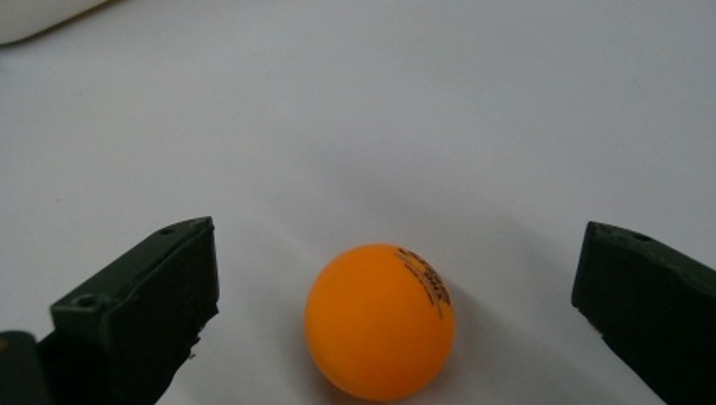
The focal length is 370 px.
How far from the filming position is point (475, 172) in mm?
148

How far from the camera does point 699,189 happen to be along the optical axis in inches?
5.32

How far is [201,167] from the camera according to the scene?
16.1 centimetres

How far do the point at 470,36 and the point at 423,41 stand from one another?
1.02 inches

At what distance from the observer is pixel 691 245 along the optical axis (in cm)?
12.4

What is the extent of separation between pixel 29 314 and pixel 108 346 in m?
0.108

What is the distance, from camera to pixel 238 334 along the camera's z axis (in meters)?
0.119

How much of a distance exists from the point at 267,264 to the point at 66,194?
0.100 meters

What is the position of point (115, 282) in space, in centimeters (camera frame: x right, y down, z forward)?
(-4.0, 1.3, 6.1)

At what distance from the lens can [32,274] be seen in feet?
0.450

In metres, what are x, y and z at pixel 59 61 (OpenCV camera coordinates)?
(-0.177, -0.084, 0.216)

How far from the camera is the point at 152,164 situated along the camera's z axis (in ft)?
0.538

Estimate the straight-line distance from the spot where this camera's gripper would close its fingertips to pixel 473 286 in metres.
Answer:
0.038

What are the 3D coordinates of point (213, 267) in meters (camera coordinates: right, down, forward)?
(-0.033, 0.015, 0.085)

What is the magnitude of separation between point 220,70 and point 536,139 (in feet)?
0.538

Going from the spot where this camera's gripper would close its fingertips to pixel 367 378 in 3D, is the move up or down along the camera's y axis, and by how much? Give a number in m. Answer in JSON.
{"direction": "down", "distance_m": 0.036}

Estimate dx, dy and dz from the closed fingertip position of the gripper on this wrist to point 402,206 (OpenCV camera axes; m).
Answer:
(0.009, -0.005, 0.029)

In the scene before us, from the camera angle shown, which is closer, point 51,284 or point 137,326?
point 137,326

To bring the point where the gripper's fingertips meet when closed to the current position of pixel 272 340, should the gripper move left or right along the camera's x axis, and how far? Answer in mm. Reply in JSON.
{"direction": "left", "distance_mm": 36}

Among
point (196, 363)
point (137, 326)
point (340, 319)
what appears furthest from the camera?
point (196, 363)

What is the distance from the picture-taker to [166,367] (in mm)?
67

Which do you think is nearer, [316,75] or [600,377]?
[600,377]

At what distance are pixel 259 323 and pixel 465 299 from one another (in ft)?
0.223

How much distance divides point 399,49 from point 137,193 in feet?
0.482

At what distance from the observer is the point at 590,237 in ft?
0.271

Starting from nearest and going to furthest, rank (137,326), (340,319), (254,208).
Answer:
(137,326) → (340,319) → (254,208)

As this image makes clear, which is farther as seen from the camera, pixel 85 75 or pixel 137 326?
pixel 85 75
